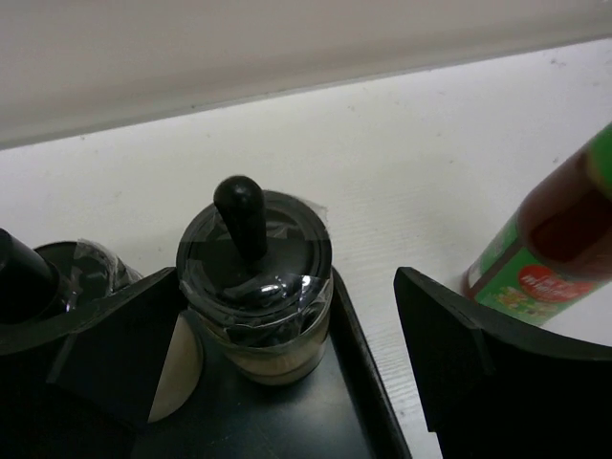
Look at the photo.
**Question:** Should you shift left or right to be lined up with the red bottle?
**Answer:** right

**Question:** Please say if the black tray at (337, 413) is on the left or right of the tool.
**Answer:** right

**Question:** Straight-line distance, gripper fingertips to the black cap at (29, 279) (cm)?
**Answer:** 8.7 centimetres

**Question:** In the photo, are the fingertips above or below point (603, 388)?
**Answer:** above

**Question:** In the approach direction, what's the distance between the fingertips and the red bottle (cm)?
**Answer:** 1.5 centimetres

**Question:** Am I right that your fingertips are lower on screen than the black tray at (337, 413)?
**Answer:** no

